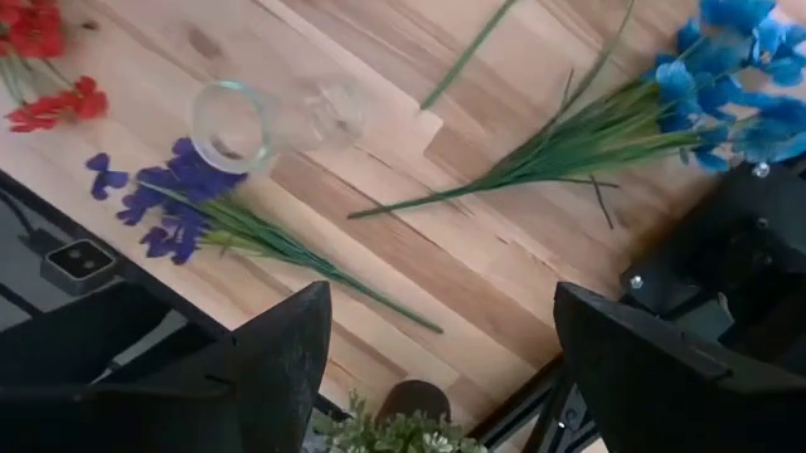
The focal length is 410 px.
Question: If the end effector travels 50cm straight along where it's pointed, does it stop short of the vase near 320,106? Write 1 for yes and 0 for no.
Answer: 0

Question: The vase near 320,106: lateral and vertical shift needed to align the TCP?
Answer: left by 8.5cm, then up by 3.0cm

